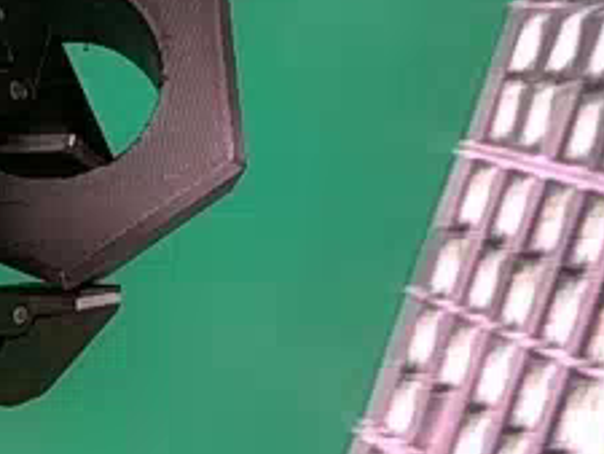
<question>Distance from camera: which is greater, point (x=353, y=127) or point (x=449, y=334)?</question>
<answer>point (x=449, y=334)</answer>
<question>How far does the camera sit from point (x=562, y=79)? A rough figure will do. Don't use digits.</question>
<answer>fifty-four centimetres</answer>
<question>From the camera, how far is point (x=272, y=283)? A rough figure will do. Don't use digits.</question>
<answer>forty-eight centimetres</answer>
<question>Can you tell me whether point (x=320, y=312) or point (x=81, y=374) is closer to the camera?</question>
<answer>point (x=81, y=374)</answer>
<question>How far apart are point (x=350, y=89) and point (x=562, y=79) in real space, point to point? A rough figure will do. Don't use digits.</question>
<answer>twenty-three centimetres</answer>
